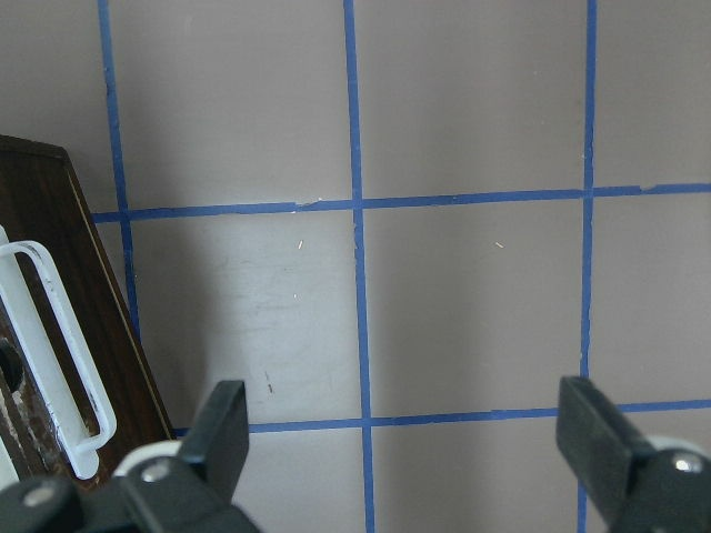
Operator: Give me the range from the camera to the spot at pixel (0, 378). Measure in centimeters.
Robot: 34.1
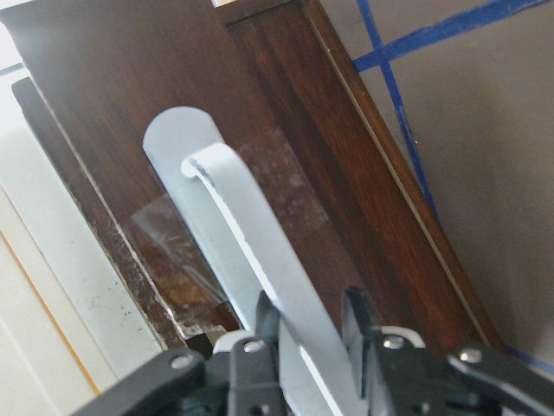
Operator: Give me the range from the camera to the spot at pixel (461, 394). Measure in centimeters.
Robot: 9.4
